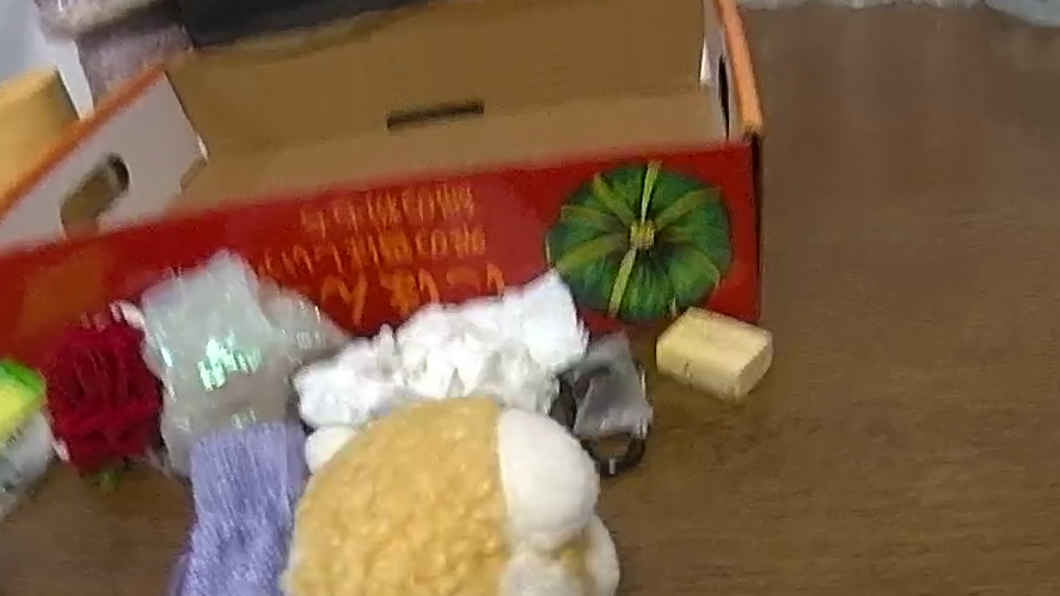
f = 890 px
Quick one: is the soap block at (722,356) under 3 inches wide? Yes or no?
Yes
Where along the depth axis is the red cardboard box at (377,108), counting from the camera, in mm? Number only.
503
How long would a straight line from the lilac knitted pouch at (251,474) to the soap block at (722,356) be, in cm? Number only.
15
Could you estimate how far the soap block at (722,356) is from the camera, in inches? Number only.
11
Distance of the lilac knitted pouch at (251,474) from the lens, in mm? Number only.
225
